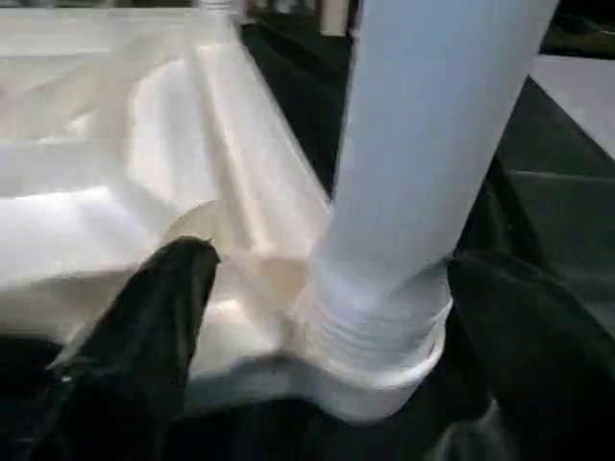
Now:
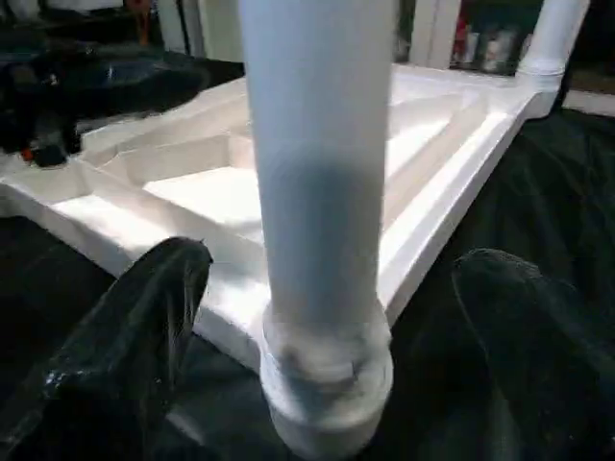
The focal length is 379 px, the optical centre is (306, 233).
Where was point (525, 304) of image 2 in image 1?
on the gripper
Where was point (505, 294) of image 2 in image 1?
on the gripper
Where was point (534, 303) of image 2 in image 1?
on the gripper
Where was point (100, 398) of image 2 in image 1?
on the gripper
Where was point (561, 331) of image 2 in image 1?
on the gripper
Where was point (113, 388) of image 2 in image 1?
on the gripper
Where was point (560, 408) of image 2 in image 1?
on the gripper
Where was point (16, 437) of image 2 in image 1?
on the gripper
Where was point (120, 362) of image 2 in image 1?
on the gripper
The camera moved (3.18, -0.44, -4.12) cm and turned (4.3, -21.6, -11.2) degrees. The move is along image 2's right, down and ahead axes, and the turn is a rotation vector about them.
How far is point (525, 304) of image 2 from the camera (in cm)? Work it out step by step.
Match in image 1: it moves with the camera, so can't triangulate
Depth ≈ 7.6 cm
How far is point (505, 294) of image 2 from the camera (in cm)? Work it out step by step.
Match in image 1: it moves with the camera, so can't triangulate
Depth ≈ 8.1 cm
